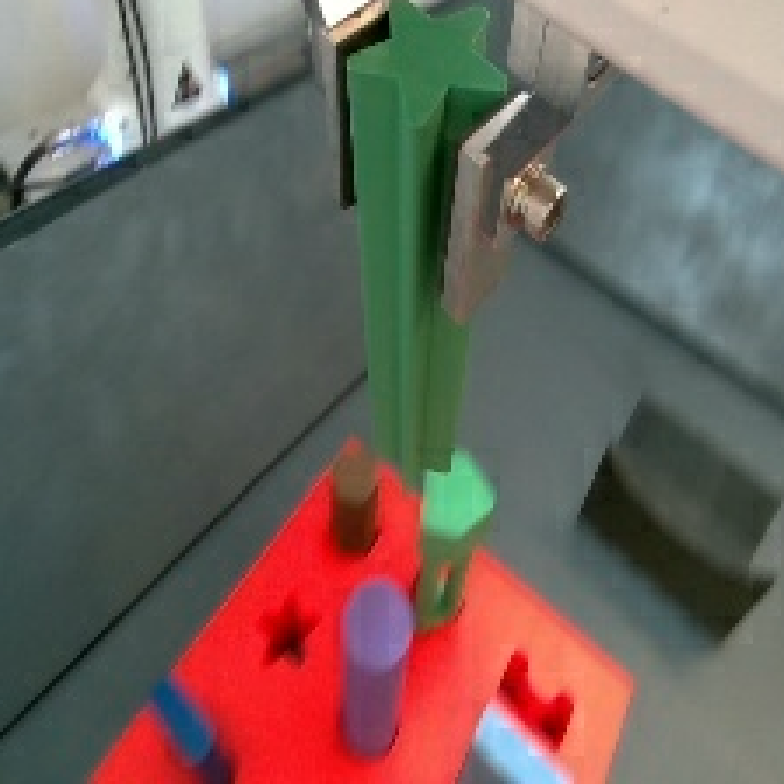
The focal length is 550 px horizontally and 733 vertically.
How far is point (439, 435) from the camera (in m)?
0.203
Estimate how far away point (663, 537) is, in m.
0.403
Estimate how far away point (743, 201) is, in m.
0.561
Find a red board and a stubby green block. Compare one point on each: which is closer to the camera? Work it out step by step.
Red board: pixel (278, 719), depth ≈ 32.1 cm
Stubby green block: pixel (460, 505), depth ≈ 28.7 cm
Comparison: 28.7 < 32.1
Closer: stubby green block
